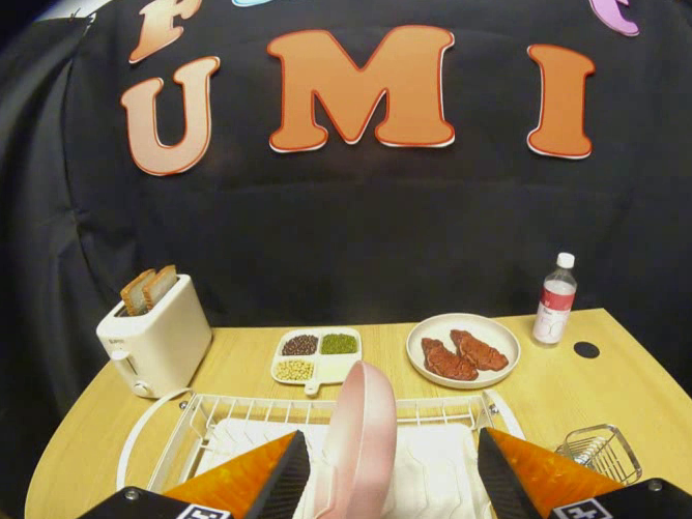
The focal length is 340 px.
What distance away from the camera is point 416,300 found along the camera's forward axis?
2.355 feet

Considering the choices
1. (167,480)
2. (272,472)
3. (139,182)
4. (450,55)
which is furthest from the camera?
(139,182)

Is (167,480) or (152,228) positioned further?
(152,228)

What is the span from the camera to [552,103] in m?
0.51

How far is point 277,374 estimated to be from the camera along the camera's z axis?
0.51 metres

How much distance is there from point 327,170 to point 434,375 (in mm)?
461

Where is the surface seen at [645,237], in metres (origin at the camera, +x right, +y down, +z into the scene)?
(0.701, -0.089, 0.574)

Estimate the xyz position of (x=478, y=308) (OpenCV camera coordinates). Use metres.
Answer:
(0.292, 0.121, 0.705)

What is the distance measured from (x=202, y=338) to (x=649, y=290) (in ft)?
3.49

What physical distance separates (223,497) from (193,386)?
50.6 cm

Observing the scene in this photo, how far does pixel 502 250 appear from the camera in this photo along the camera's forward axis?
651mm

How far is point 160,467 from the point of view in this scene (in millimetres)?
259

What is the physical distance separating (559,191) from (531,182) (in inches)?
2.69

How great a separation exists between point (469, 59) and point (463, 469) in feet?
2.48

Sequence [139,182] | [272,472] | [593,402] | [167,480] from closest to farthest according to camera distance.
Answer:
[272,472] < [167,480] < [593,402] < [139,182]

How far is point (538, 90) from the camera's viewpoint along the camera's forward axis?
1.667ft

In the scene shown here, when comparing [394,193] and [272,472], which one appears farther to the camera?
[394,193]

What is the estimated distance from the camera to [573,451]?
9.67 inches

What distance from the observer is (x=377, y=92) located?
0.56m

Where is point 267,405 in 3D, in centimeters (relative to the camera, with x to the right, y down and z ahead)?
(-10.3, 20.4, 38.0)

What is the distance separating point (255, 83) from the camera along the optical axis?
22.44 inches

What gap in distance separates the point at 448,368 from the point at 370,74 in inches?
23.97
